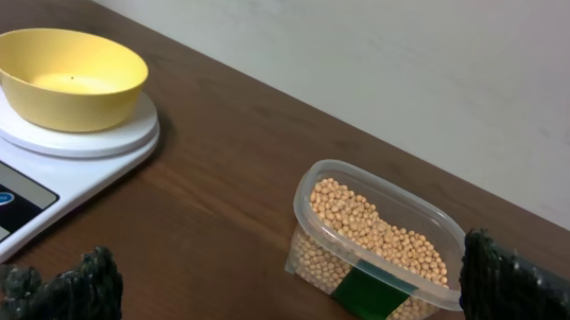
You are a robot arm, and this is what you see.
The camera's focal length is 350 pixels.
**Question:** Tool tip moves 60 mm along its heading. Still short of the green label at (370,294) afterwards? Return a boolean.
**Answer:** True

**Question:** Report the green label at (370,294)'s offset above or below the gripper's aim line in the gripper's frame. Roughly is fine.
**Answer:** 136 mm down

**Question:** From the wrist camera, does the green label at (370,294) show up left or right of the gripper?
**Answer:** Right

